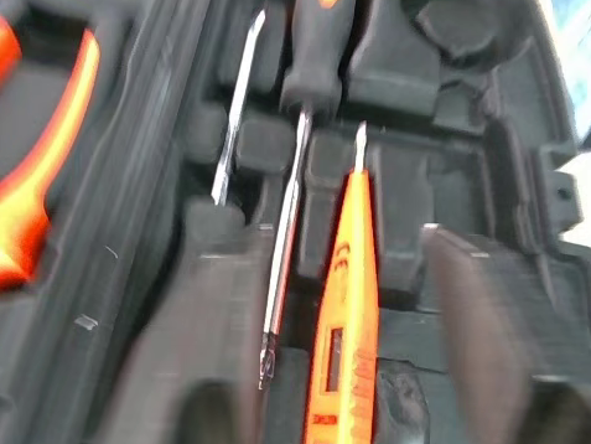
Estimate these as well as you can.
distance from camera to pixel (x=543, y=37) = 19.7cm.
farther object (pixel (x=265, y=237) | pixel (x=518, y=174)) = Pixel (x=518, y=174).
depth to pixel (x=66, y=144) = 14.2cm.
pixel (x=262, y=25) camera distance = 18.7cm.
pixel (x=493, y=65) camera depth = 19.6cm.
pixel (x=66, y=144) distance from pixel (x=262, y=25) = 8.8cm.
